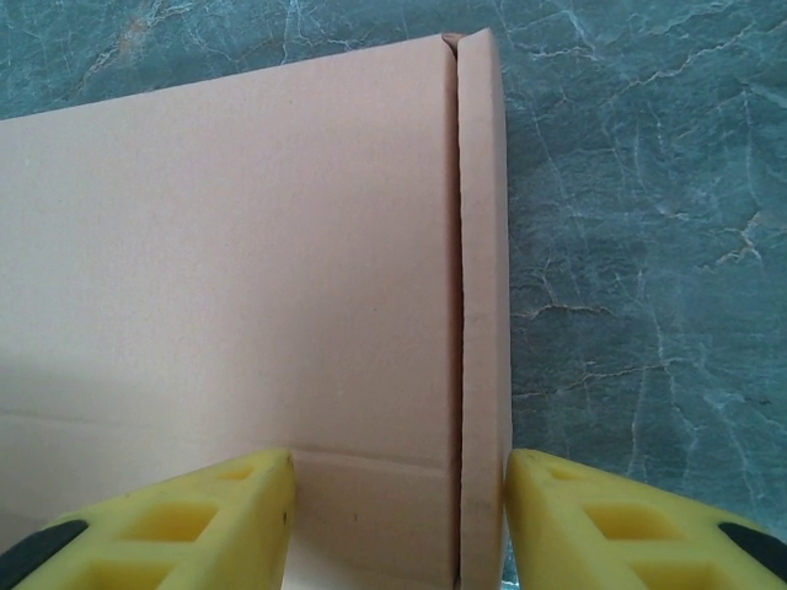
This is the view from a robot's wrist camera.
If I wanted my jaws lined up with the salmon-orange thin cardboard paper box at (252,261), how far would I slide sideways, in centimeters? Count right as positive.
-3.1

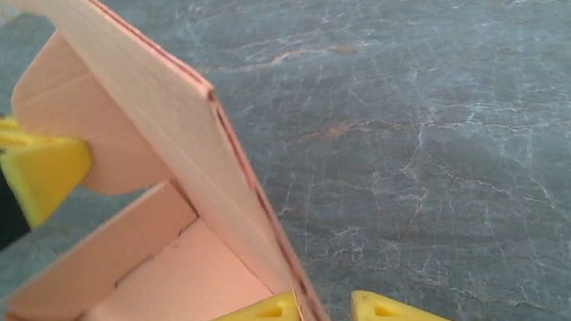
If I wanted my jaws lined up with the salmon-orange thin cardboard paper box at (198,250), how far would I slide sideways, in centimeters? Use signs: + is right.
-8.1

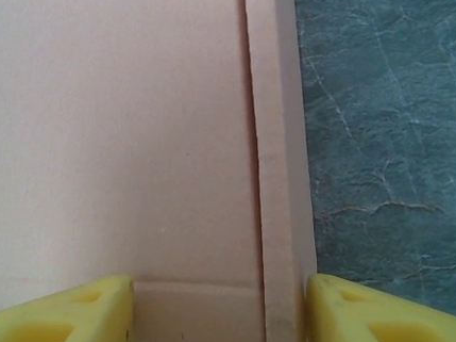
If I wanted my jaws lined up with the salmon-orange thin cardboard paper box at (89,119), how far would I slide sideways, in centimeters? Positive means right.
-3.1

